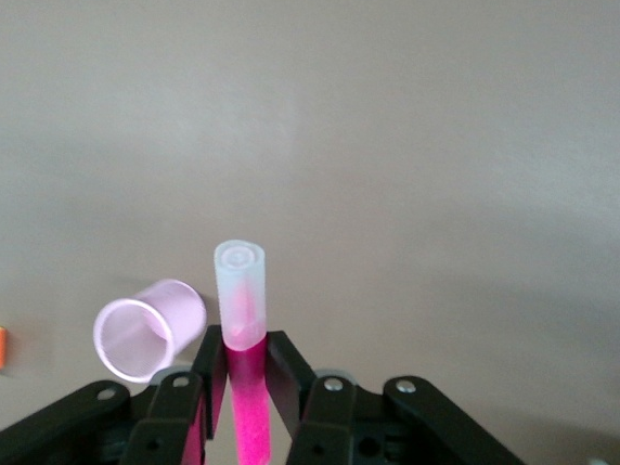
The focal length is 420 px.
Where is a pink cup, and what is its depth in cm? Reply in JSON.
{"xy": [141, 330], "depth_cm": 52.0}
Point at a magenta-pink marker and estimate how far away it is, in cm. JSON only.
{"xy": [241, 269], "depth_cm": 12.3}
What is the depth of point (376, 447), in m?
0.101
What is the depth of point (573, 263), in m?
0.432
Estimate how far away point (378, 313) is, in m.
0.480
